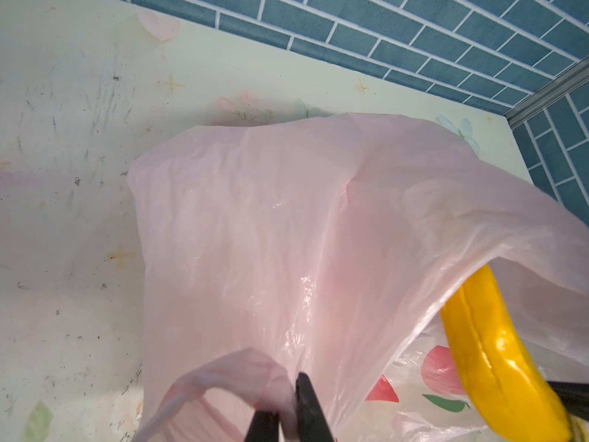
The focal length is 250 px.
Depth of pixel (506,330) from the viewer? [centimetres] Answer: As far as I can tell, pixel (506,330) is 10.8 centimetres from the camera.
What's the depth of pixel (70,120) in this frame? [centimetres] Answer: Pixel (70,120) is at a depth of 27.1 centimetres.
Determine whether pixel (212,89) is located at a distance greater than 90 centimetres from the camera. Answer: No.
